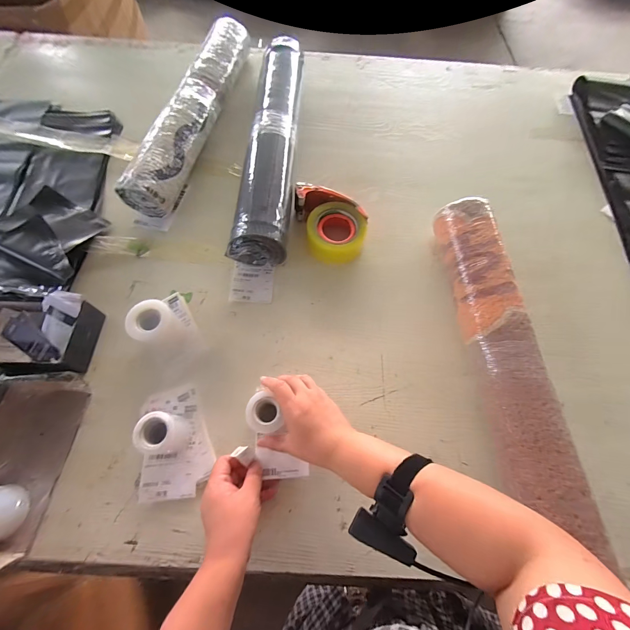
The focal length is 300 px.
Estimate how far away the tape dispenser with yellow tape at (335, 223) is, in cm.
58.6
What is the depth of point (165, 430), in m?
0.40
